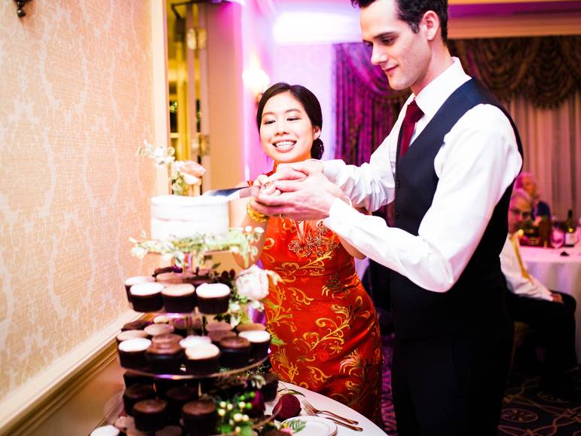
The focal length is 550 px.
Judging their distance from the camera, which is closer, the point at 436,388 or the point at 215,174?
the point at 436,388

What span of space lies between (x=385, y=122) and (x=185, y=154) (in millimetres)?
4037

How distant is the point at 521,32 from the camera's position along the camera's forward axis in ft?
24.9

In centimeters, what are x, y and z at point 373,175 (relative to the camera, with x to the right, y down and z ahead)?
(31, -16, 207)

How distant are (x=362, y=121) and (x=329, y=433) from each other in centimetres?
687

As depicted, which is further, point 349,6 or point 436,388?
point 349,6

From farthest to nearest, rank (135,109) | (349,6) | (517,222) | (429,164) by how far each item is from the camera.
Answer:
(349,6) → (517,222) → (135,109) → (429,164)

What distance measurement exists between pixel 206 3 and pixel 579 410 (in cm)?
414

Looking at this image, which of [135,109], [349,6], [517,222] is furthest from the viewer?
[349,6]

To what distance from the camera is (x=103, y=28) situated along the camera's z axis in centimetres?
171

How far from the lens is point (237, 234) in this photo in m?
1.19

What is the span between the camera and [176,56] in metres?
5.11

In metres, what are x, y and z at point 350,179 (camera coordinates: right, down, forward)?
(0.21, -0.14, 1.99)

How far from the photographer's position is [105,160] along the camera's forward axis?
1705 mm

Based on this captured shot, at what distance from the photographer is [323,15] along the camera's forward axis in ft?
24.9

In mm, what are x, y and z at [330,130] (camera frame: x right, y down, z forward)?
(589, -1284, 8164)

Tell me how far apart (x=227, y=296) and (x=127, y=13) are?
1.24 meters

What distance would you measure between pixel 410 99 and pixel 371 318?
862mm

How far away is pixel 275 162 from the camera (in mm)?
2344

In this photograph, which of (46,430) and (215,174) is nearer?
(46,430)

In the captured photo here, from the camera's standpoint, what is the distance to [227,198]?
1.27 m

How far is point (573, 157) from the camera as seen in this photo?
7.96m

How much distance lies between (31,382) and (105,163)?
2.25 feet
